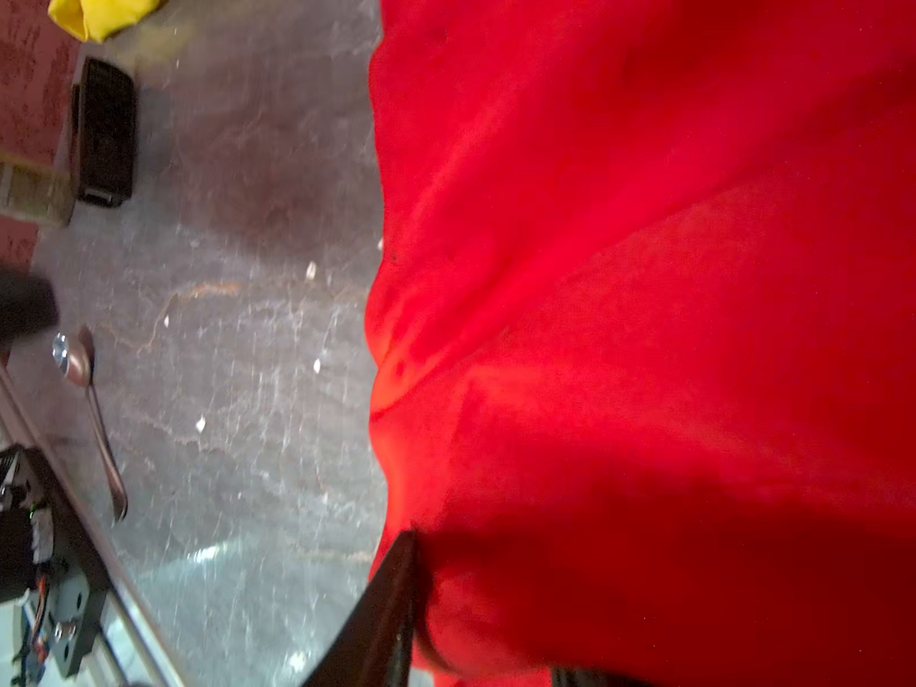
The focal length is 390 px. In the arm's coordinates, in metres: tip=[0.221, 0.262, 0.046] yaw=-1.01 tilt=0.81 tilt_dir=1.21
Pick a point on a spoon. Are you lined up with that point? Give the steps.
Spoon: at (74, 349)
Going straight down, the gripper lands at: (469, 555)
Gap right in the image ≈ -0.380 m
Gap up in the image ≈ 0.070 m
Image right, in the arm's axes = (cos(yaw), sin(yaw)) = (cos(-1.01), sin(-1.01)) = (0.532, -0.847)
Image up, in the arm's axes = (-sin(yaw), cos(yaw)) = (0.847, 0.532)
Move = gap right · image right + gap up · image up = -0.380 · (0.532, -0.847) + 0.070 · (0.847, 0.532) = (-0.143, 0.359) m
Target = tip + move = (0.221, 0.262) + (-0.143, 0.359) = (0.078, 0.621) m
Length of the move = √((-0.143)² + 0.359²) = 0.386 m
Lined up (within 0.02 m)? 0.386 ≥ 0.02, so no
